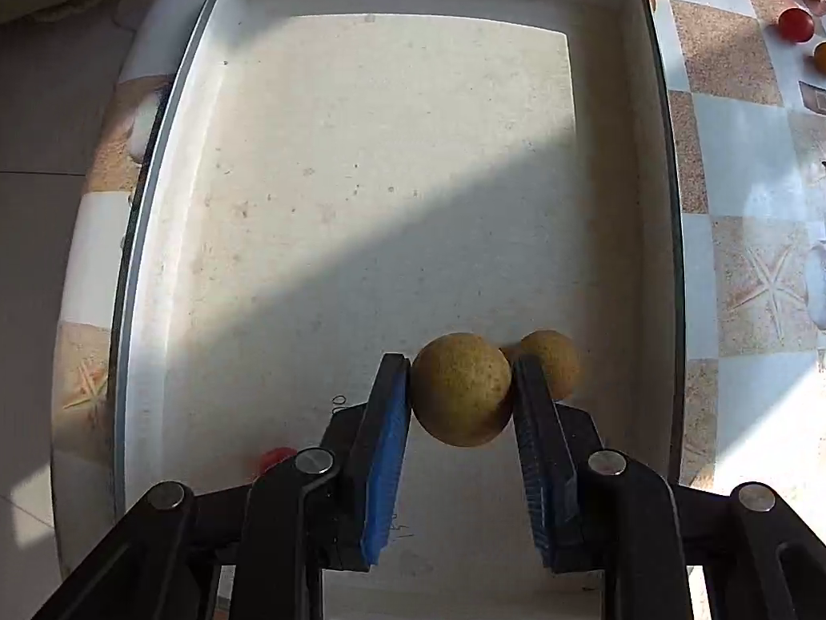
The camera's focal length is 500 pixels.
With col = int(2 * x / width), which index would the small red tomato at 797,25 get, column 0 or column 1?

Column 1

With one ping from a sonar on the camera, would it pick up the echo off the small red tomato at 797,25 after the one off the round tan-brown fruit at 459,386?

Yes

